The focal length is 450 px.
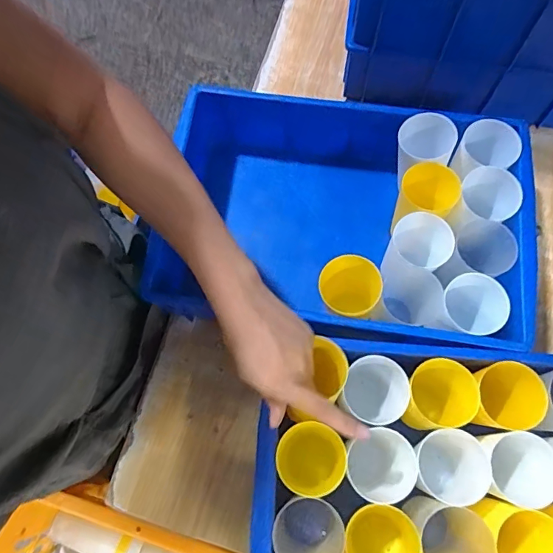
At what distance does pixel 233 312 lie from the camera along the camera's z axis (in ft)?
1.223

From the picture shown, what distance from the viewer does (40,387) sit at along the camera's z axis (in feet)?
0.804

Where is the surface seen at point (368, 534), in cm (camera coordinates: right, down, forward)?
(9.6, 27.0, 47.0)

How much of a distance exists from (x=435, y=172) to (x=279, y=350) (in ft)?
0.956

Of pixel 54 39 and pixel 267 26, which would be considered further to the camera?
pixel 267 26

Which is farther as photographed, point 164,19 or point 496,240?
point 164,19

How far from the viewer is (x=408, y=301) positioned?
1.767 ft

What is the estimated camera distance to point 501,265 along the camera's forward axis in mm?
504

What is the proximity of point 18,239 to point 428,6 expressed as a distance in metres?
0.494

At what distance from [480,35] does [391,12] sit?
0.362 ft

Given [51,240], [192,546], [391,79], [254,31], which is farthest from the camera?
[254,31]

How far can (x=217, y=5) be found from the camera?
1698 mm

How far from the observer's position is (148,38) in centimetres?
166.2

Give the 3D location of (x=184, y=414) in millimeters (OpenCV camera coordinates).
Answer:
(-110, 165, 539)

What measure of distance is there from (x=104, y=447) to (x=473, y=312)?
0.438 m

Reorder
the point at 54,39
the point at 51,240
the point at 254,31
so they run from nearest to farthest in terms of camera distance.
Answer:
the point at 51,240, the point at 54,39, the point at 254,31

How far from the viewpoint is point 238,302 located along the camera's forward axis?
0.371m

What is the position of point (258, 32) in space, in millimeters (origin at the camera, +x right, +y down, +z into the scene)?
(-65, -878, 1616)

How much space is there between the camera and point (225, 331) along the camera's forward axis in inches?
14.88

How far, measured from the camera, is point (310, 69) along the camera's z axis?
0.674 metres

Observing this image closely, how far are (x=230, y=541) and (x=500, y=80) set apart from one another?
0.638 m

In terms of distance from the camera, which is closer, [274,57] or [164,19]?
[274,57]

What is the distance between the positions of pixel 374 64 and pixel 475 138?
179 mm
